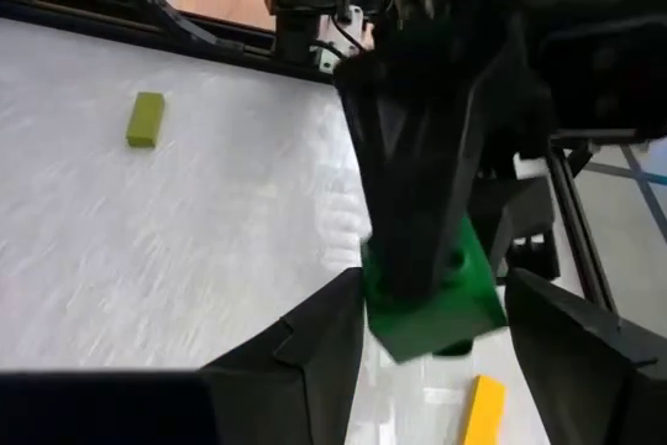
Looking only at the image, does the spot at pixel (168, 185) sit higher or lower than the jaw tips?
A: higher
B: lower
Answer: A
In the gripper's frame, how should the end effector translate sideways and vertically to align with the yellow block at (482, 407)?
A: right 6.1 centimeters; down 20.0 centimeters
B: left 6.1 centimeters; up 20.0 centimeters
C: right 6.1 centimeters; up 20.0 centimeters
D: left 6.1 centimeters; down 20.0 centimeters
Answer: A
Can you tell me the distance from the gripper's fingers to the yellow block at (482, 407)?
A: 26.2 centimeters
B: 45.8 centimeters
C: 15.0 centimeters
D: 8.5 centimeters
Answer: A
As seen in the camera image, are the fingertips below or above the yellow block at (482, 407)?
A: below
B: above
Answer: B
